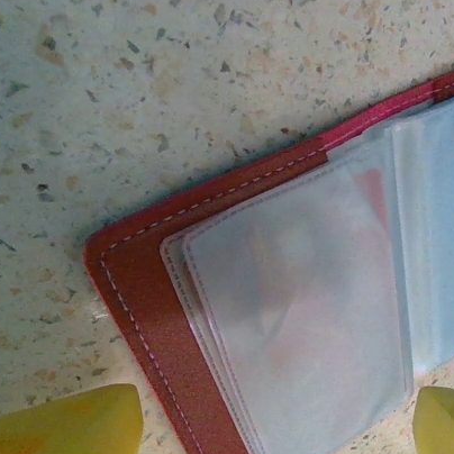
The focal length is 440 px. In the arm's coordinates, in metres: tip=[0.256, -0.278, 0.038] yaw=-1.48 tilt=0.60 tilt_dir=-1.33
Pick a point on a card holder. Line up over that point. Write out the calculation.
Card holder: at (147, 316)
Where the gripper would land: (234, 362)
Offset right in the picture ≈ -0.018 m
Offset up in the picture ≈ 0.019 m
Picture right, in the arm's axes = (cos(yaw), sin(yaw)) = (cos(-1.48), sin(-1.48)) = (0.091, -0.996)
Picture up, in the arm's axes = (-sin(yaw), cos(yaw)) = (0.996, 0.091)
Move = offset right × picture right + offset up × picture up = -0.018 × (0.091, -0.996) + 0.019 × (0.996, 0.091) = (0.017, 0.020) m
Goal = tip + move = (0.256, -0.278) + (0.017, 0.020) = (0.273, -0.258) m
Length of the move = √(0.017² + 0.020²) = 0.026 m
Already lined up (within 0.02 m)? 0.026 ≥ 0.02, so no
